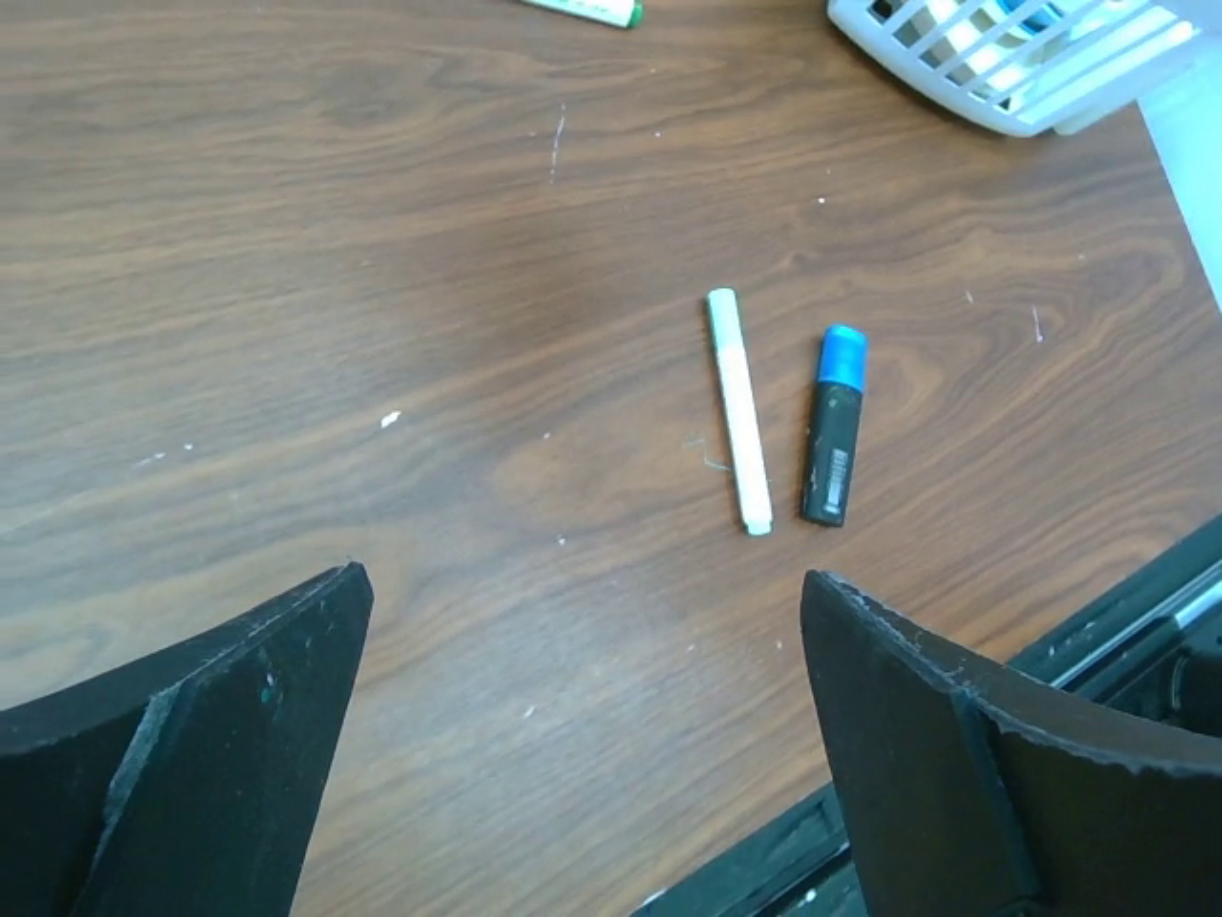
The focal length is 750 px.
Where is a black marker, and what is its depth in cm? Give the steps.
Position in the image: (842, 362)
Edge pixels: (819, 522), (848, 327)
Apparent size = √((848 - 819)² + (522 - 327)²) = 197 px
Real size ≈ 10.6 cm
Depth = focal length · real size / apparent size = 750 · 10.6 / 197 = 40.4 cm
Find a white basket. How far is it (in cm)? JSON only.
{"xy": [1024, 67], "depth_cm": 45.9}
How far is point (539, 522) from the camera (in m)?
0.322
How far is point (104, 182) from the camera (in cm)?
27.6
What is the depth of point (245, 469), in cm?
27.9
